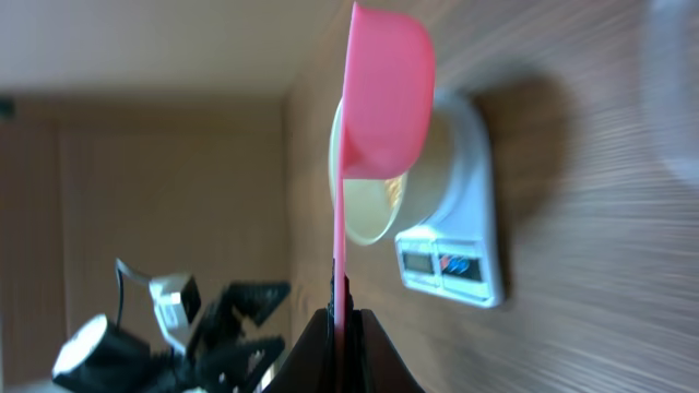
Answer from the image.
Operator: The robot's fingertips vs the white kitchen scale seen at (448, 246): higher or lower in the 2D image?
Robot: lower
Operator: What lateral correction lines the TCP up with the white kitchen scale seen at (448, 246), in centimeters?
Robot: right: 10.3
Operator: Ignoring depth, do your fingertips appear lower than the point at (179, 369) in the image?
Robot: no
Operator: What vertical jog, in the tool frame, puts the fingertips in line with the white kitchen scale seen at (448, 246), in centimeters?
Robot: down: 12.6
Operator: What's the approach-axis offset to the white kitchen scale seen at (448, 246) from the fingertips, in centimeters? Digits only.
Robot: 23.7
